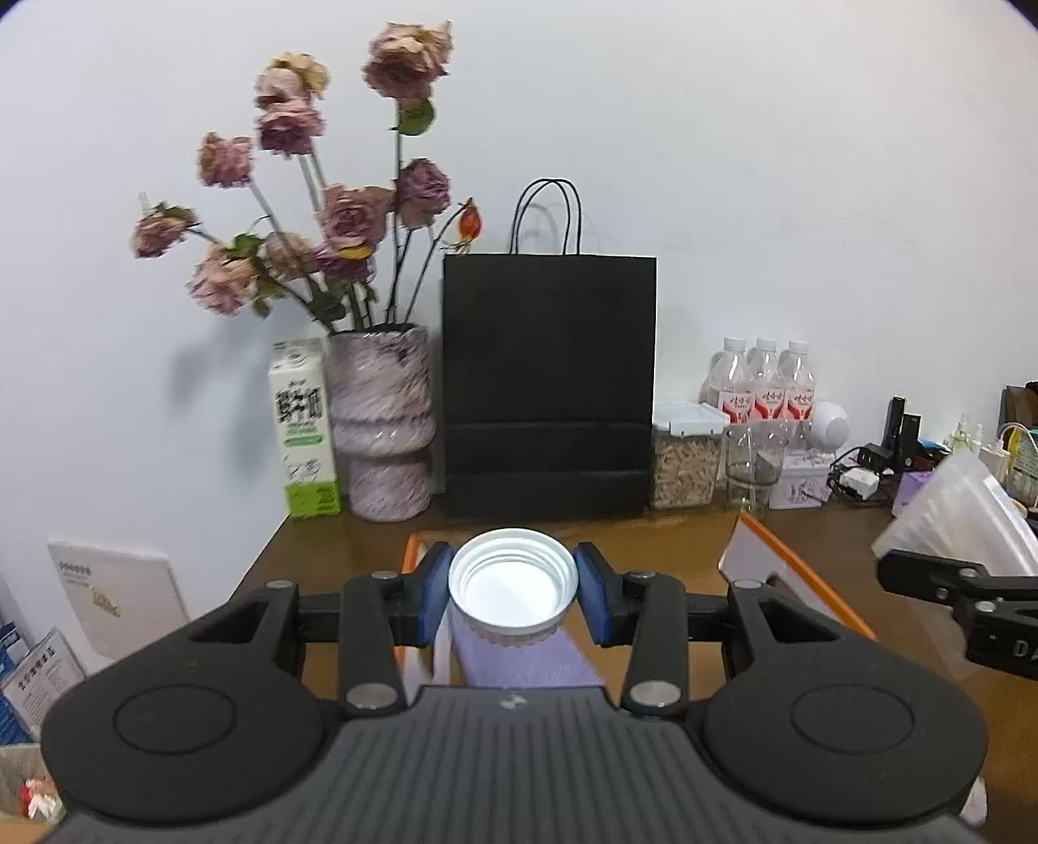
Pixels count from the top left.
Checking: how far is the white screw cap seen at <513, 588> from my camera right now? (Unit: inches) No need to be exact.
5

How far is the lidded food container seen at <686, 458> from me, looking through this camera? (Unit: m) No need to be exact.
0.61

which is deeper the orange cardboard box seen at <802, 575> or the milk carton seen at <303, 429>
milk carton

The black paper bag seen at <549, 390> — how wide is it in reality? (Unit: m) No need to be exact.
0.25

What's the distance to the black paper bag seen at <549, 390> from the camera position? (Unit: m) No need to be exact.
0.57

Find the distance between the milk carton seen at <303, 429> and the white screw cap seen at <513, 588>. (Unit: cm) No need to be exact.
53

